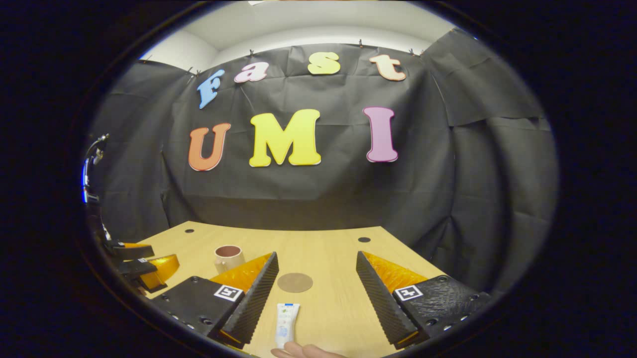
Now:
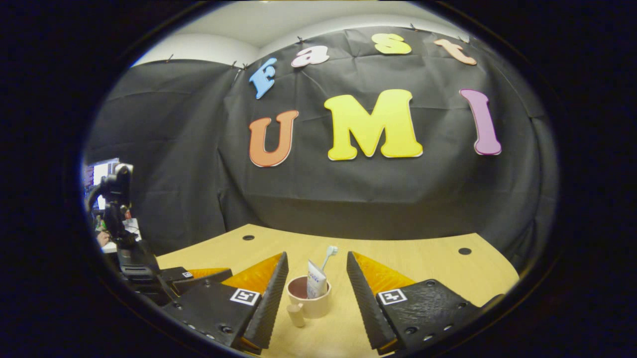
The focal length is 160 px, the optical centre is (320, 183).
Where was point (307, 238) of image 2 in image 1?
[234, 230]
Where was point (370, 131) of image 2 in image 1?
[282, 144]
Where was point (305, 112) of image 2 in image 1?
[236, 125]
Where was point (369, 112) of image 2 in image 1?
[283, 128]
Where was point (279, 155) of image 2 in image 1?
[212, 161]
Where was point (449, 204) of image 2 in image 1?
[344, 200]
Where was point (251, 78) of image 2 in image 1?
[199, 87]
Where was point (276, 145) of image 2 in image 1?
[211, 152]
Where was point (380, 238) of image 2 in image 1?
[290, 228]
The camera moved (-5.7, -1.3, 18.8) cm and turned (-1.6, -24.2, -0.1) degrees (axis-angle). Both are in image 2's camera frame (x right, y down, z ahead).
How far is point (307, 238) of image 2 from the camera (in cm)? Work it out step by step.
Same point in image 1: (234, 230)
Lens distortion: too large to triangulate
Depth by eye ≈ 60.1 cm
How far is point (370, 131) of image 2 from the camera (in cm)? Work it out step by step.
Same point in image 1: (282, 144)
Lens distortion: too large to triangulate
Depth by eye ≈ 54.2 cm
